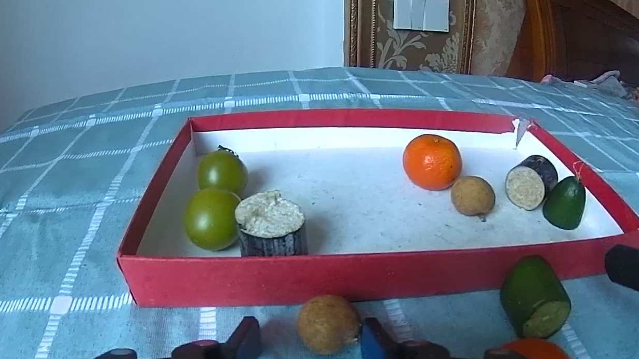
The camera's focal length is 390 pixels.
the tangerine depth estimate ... 10.0 inches
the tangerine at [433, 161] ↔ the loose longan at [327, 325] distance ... 6.1 inches
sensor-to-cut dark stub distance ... 7.1 inches
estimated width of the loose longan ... 1.0 inches
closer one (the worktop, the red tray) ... the red tray
